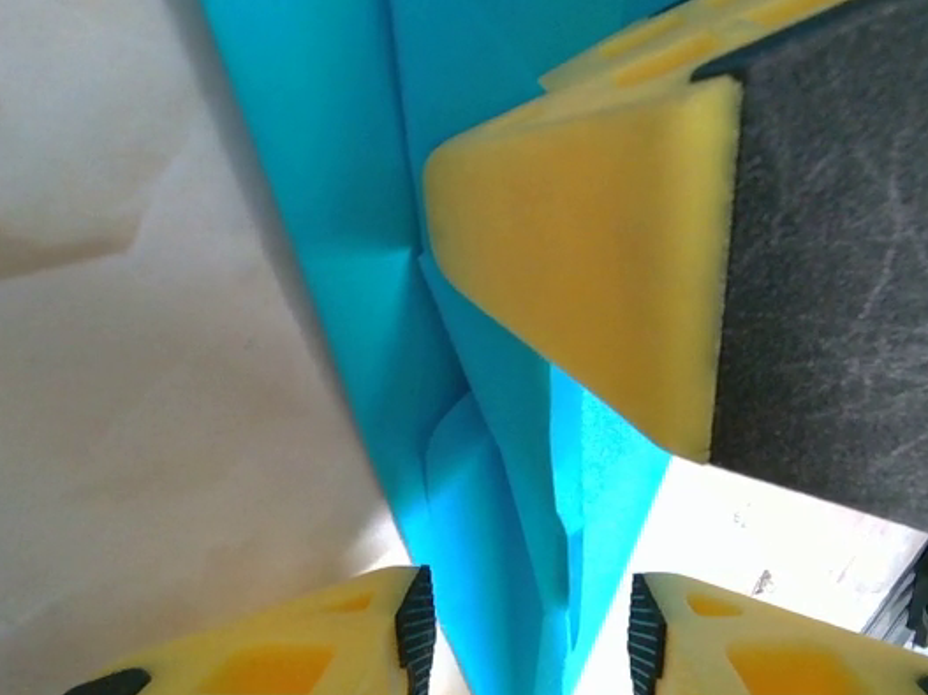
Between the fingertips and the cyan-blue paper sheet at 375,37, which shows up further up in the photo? the cyan-blue paper sheet at 375,37
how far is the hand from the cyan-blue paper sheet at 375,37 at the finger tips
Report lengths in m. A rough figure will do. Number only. 0.07
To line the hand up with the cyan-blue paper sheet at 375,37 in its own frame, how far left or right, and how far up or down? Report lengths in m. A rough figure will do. left: 0.02, then up: 0.07
